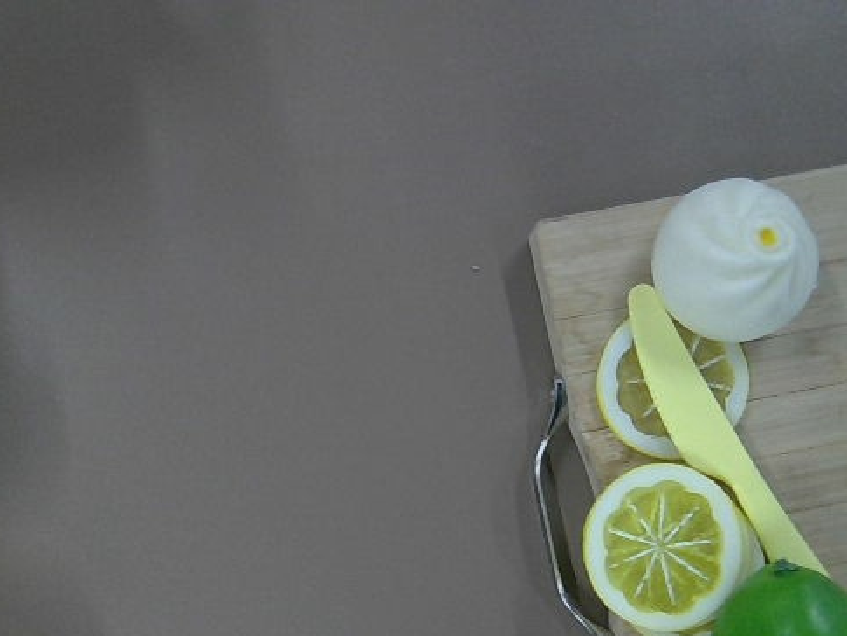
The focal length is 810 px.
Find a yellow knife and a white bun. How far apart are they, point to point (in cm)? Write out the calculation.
Yellow knife: pixel (718, 455), depth ≈ 30.3 cm
White bun: pixel (732, 261), depth ≈ 28.1 cm
Offset across the image ≈ 6.8 cm
Depth offset = 30.3 - 28.1 = 2.2 cm
Straight-line distance = √(offset across the image² + depth offset²) = √(6.8² + 2.2²) = 7.1 cm
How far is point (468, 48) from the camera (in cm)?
34.4
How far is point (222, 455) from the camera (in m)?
0.32
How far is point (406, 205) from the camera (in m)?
0.34
